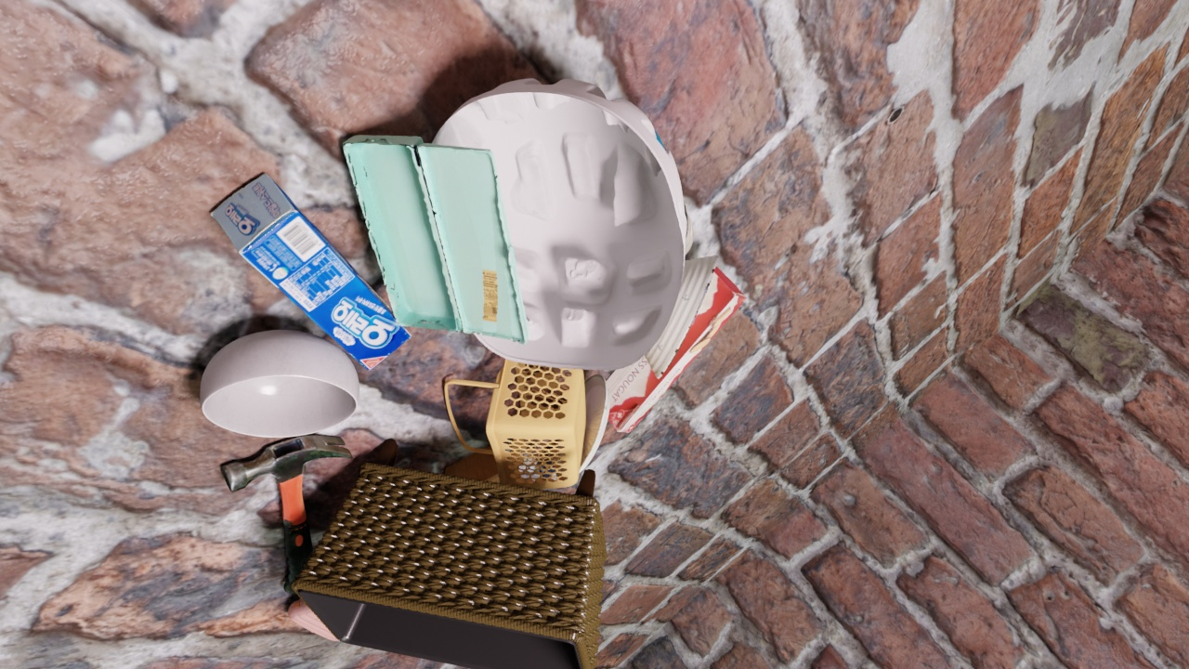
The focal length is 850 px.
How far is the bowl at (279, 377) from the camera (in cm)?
77.7
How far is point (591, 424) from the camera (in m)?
1.17
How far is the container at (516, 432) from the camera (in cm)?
107.3
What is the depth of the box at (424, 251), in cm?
71.6
